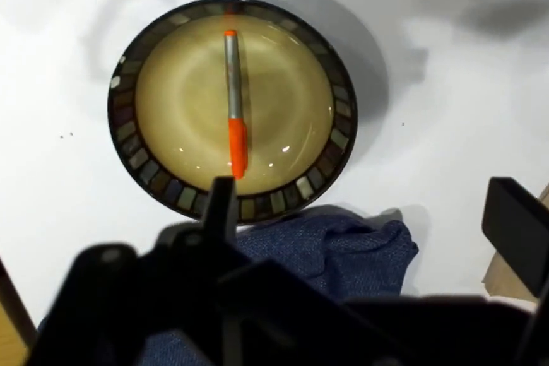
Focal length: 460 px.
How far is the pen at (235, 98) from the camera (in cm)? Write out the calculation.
Actual span ≈ 13.8 cm
Edge pixels: (233, 29), (239, 178)
Span in the image = √((239 − 233)² + (178 − 29)²) = 149 px
Depth = focal length × actual span / span in the image = 460 × 13.8 / 149 = 42.6 cm
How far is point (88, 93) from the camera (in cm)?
41.5
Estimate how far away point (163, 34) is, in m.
0.352
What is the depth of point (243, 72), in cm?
40.5
